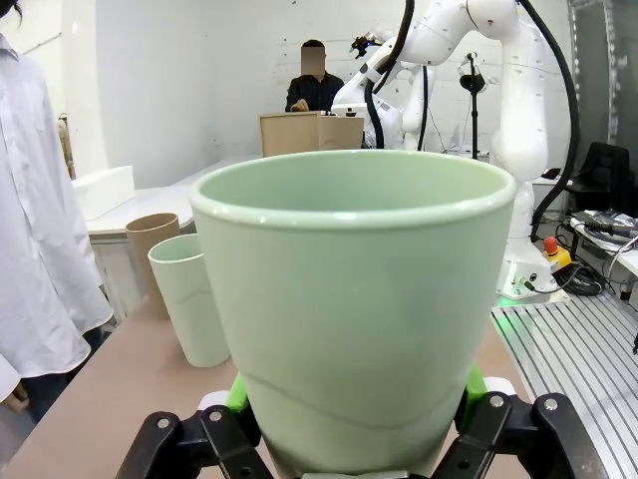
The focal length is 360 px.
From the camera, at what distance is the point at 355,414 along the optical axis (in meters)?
0.074

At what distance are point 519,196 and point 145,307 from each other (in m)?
0.813

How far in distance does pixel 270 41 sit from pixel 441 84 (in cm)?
156.4

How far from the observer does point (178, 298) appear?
389mm

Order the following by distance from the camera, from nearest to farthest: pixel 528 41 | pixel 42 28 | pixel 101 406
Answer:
pixel 101 406, pixel 528 41, pixel 42 28

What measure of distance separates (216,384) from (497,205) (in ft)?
1.400

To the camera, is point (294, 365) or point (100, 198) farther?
point (100, 198)

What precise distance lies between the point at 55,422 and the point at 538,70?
101.6 cm

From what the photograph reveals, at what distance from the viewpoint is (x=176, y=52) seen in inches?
88.61

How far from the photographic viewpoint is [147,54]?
1.880 meters

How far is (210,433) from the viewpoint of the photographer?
87mm

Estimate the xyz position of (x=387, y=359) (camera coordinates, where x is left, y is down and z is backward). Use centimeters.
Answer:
(-1.3, 2.2, -6.7)

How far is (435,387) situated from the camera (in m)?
0.076

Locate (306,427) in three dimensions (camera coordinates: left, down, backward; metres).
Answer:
(0.003, 0.044, -0.080)

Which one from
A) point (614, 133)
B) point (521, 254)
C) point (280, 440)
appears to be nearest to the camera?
point (280, 440)

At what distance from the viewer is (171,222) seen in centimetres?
51.6

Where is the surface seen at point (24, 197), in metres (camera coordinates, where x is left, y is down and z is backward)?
(0.549, -0.091, -0.509)

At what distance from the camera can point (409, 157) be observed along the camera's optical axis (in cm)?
11.3

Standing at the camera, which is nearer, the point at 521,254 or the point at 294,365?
the point at 294,365

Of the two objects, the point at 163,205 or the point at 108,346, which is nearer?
the point at 108,346

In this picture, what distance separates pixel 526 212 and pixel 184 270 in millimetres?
734

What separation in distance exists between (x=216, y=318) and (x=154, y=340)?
0.518 feet

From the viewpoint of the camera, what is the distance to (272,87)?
10.069 ft
